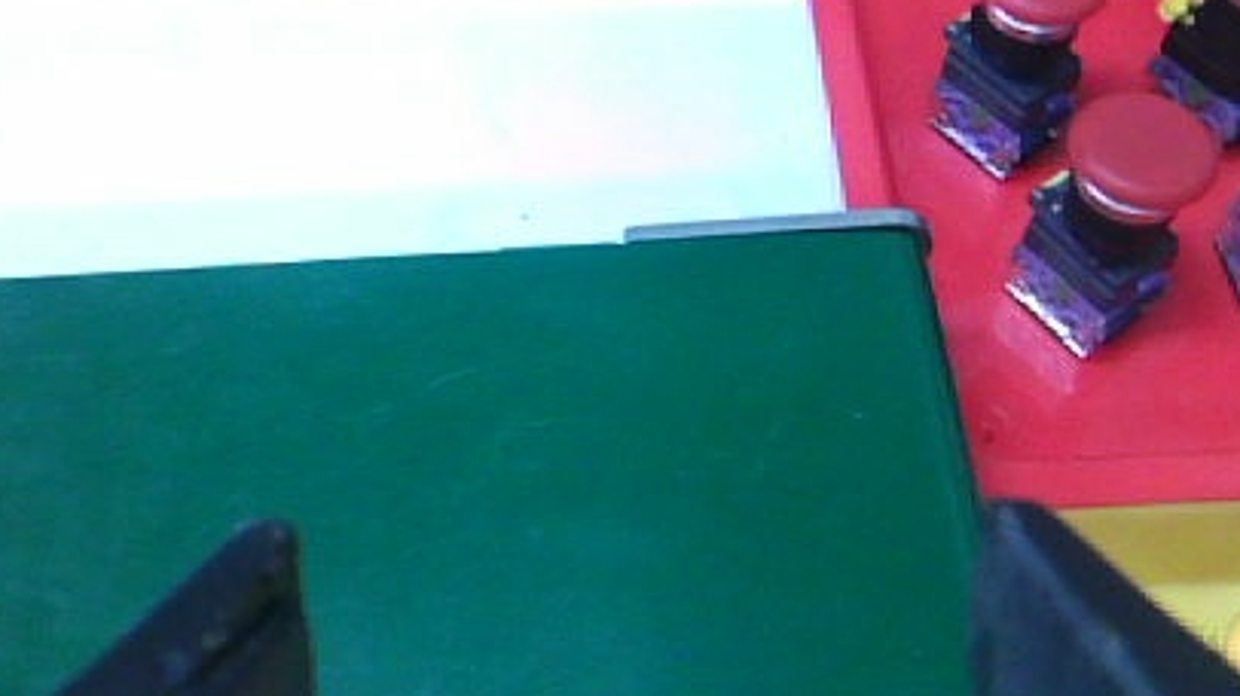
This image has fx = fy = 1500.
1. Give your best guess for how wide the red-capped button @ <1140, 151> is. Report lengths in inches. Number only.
1.4
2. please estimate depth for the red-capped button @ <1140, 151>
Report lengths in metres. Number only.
0.388
